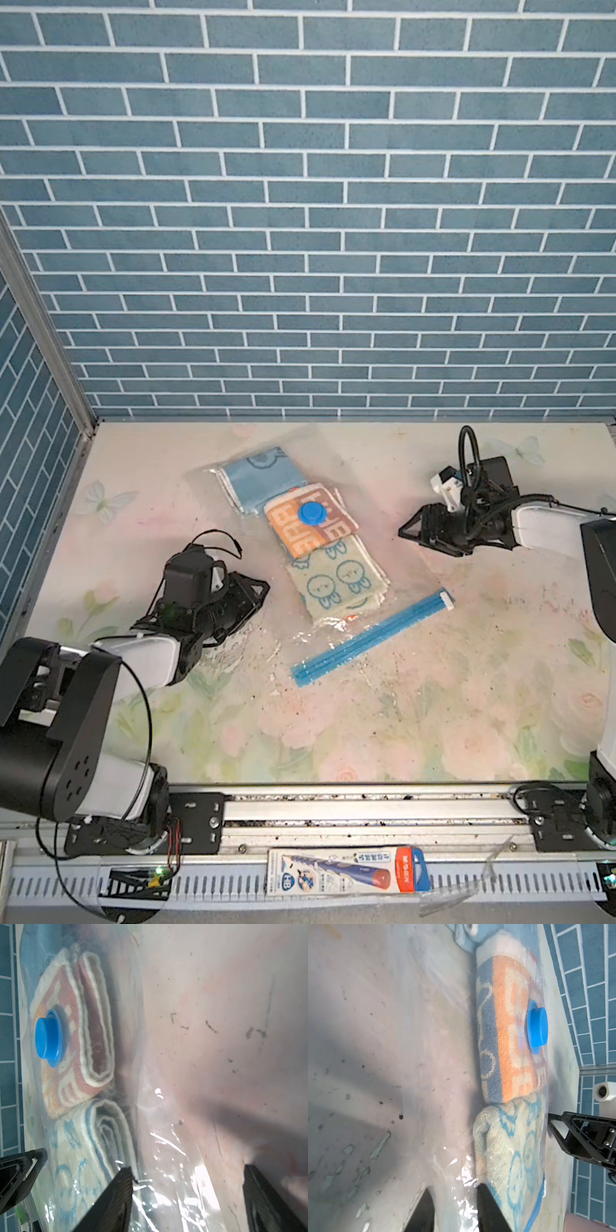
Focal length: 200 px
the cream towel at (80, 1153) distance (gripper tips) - 12.8 cm
